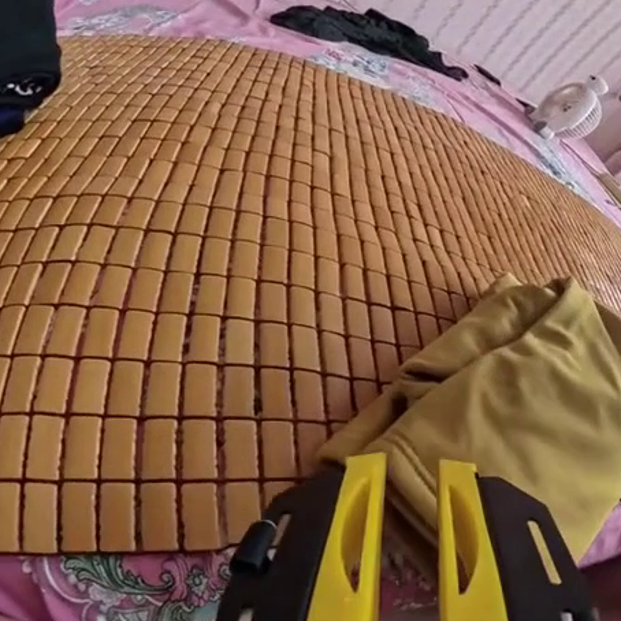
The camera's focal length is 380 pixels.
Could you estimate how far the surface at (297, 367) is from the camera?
0.322 meters
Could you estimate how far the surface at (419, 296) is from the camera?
0.434 meters
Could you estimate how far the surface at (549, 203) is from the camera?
0.858 meters
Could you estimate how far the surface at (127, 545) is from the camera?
0.206 meters
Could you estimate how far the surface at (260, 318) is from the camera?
0.344 meters
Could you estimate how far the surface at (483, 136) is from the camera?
0.967 meters
